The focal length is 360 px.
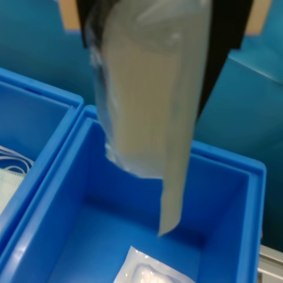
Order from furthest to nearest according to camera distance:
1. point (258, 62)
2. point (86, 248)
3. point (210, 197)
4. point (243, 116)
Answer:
point (243, 116) → point (258, 62) → point (86, 248) → point (210, 197)

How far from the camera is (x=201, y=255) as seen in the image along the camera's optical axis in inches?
13.95

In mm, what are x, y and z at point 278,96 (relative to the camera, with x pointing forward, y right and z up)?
(407, 152, 50)

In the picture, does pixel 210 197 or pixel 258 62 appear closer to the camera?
pixel 210 197

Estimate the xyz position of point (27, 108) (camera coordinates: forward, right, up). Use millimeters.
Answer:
(312, -97, 28)

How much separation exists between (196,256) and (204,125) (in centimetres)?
17.1

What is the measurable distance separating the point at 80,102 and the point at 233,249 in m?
0.160

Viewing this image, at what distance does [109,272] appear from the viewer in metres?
0.333

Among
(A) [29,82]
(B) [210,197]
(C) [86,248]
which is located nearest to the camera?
(A) [29,82]

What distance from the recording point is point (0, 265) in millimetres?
211

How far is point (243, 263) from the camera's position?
0.787ft

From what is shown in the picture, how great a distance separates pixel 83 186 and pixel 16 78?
11.3cm

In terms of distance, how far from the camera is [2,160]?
0.376 m

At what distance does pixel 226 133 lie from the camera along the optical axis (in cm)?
45.8

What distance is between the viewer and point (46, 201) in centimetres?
24.2

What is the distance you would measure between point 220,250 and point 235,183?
5.5 centimetres

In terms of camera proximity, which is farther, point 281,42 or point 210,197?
point 281,42

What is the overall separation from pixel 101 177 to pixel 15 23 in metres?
0.224

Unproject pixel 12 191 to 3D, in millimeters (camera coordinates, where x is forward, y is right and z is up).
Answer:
(359, -126, -49)

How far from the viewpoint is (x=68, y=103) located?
0.967ft

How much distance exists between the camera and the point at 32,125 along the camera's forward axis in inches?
12.96

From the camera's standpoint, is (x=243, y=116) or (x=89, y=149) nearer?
(x=89, y=149)

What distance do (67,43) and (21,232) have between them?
0.883 feet
